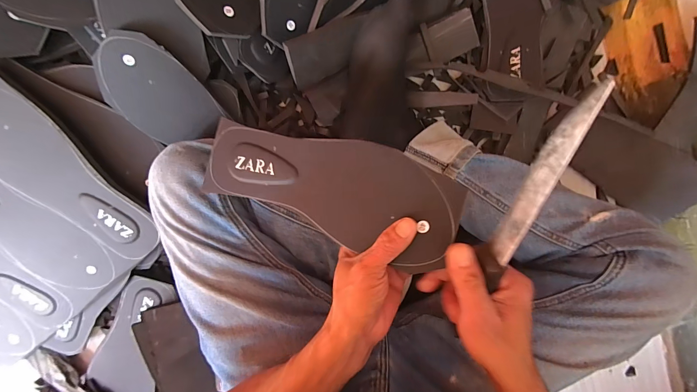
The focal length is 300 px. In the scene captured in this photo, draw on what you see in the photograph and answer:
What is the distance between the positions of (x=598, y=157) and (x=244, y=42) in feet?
1.785

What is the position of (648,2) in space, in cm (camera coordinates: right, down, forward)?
(46.0, -29.7, 45.9)

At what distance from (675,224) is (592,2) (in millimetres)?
375

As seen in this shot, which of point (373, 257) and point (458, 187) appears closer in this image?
point (373, 257)

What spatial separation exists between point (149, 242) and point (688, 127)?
30.28 inches

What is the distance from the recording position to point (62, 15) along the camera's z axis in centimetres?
33.1

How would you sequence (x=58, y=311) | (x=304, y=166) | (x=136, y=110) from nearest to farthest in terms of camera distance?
(x=304, y=166) → (x=136, y=110) → (x=58, y=311)

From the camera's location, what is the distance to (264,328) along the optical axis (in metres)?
0.360

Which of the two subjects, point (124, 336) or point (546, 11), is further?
point (124, 336)

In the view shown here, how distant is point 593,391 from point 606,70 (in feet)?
1.823

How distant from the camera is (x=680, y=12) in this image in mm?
430

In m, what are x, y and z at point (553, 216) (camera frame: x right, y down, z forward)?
(0.249, 0.025, 0.364)

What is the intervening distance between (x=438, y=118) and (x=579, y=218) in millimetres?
234

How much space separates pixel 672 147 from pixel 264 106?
1.966ft

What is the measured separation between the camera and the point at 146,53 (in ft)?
1.114

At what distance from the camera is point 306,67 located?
1.292 ft

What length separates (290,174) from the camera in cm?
29.6

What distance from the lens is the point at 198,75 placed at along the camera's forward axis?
0.378 meters

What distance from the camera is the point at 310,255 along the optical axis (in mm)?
392

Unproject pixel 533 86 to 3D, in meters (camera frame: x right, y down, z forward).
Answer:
(0.264, -0.156, 0.427)

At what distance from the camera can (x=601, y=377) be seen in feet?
1.748

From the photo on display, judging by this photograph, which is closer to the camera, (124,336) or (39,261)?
(39,261)

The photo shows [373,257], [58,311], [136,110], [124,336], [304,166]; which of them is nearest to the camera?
[373,257]
